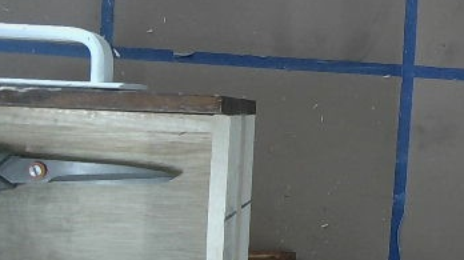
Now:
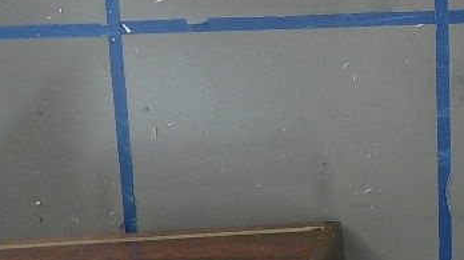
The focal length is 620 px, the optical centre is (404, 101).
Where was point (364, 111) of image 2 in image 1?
[329, 150]
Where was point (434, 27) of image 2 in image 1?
[399, 79]
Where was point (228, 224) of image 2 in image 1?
hidden
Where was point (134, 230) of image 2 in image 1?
hidden
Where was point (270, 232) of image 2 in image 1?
hidden
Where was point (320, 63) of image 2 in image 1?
[292, 102]
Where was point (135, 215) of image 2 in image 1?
hidden
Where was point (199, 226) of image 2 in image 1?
hidden
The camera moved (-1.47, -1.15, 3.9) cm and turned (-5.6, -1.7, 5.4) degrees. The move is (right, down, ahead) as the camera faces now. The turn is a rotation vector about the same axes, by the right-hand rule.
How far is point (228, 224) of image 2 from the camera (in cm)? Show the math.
Match in image 1: hidden, so can't triangulate
Depth ≈ 47.8 cm
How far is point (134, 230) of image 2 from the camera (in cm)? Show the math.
Match in image 1: hidden, so can't triangulate
Depth ≈ 47.9 cm
